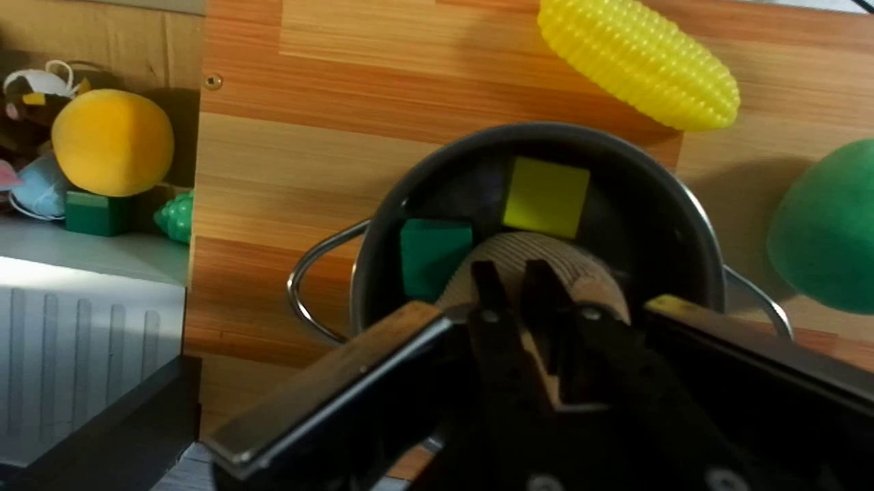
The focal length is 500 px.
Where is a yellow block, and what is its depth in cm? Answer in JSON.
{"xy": [547, 185], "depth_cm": 19.3}
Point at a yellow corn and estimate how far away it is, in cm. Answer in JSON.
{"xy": [611, 36], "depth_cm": 19.2}
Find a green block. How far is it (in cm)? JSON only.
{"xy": [98, 213], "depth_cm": 33.9}
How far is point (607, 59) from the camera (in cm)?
19.7
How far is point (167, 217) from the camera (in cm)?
34.3
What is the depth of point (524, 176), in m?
0.19
